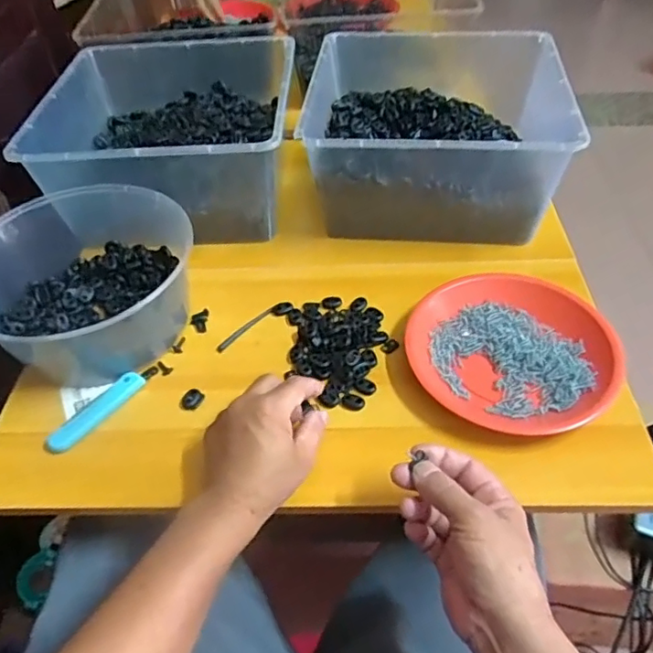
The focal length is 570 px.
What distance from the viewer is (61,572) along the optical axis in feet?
1.712

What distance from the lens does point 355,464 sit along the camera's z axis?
19.39 inches

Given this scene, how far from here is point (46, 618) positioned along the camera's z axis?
0.478 metres

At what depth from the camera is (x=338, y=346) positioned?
563 mm

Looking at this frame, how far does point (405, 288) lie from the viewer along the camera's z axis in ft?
2.081

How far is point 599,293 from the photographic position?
2124 mm

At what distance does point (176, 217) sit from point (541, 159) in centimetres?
39.4

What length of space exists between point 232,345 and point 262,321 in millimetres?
43

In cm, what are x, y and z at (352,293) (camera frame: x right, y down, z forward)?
(2.9, -3.8, 63.7)

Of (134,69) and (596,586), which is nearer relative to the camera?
(596,586)

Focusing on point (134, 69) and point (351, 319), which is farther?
point (134, 69)

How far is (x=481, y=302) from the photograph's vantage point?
60.2 centimetres

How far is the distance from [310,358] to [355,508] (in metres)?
0.159

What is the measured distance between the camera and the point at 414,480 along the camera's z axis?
0.407 meters

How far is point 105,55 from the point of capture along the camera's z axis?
0.801 m

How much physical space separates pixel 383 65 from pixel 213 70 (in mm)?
303

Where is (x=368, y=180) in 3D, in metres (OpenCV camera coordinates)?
(0.047, -0.163, 0.634)

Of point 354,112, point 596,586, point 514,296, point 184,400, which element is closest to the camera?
point 184,400

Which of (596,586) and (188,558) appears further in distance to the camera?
(596,586)

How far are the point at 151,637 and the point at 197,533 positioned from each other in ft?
0.229

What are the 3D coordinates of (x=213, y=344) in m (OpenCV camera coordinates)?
(-0.119, 0.019, 0.597)

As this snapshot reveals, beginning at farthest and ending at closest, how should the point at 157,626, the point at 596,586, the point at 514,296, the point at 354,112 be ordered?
the point at 354,112 > the point at 596,586 > the point at 514,296 > the point at 157,626

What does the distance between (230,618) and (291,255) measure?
38.2cm
